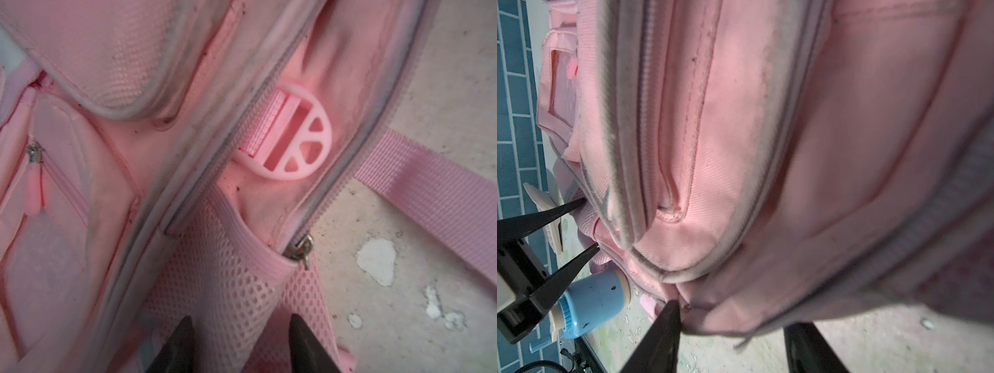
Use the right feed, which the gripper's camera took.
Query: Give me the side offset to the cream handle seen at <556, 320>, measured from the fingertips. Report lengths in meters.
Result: 0.189 meters left
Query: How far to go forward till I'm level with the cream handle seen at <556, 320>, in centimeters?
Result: About 10.0 centimeters
